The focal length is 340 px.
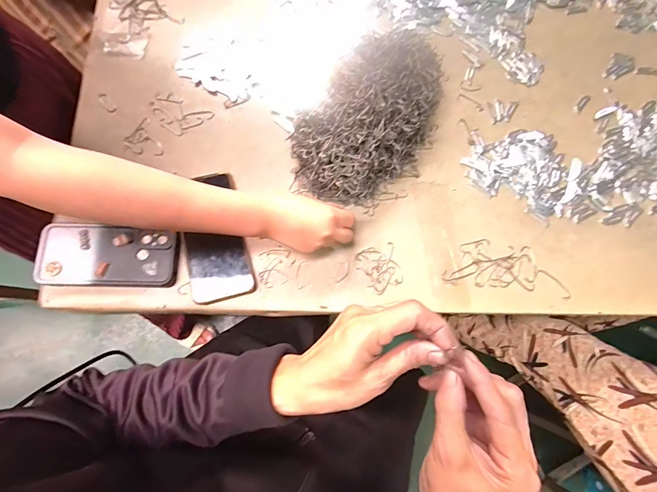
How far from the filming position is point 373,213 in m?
0.472

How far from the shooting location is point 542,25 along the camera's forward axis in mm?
546

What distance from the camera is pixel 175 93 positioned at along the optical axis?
0.507 m

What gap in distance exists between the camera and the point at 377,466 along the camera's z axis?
1.503ft

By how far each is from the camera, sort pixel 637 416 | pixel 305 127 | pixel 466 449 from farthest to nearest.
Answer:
pixel 637 416, pixel 305 127, pixel 466 449

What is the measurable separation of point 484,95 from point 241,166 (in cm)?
37.8

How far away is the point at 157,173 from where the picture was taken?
0.316 m

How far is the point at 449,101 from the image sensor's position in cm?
51.2

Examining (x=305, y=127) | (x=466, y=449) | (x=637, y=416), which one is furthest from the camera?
(x=637, y=416)

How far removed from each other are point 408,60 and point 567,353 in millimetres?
523

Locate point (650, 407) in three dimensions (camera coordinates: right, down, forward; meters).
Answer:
(0.462, 0.232, 0.492)

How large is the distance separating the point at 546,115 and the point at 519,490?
49.8 cm

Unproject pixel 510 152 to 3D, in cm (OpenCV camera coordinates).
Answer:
(25.9, -13.3, 48.7)

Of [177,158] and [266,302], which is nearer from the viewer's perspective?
[266,302]

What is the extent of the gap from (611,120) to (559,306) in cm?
29.5

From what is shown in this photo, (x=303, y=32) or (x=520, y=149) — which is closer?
(x=520, y=149)

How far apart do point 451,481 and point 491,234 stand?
12.75 inches

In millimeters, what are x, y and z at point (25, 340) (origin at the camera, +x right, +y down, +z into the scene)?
(-1064, 331, 1205)

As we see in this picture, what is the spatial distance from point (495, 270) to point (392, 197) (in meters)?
0.167

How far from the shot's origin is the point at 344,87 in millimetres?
424

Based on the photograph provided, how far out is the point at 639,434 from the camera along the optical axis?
0.489 metres

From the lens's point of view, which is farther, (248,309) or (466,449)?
(248,309)

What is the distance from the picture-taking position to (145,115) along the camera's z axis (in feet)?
1.638
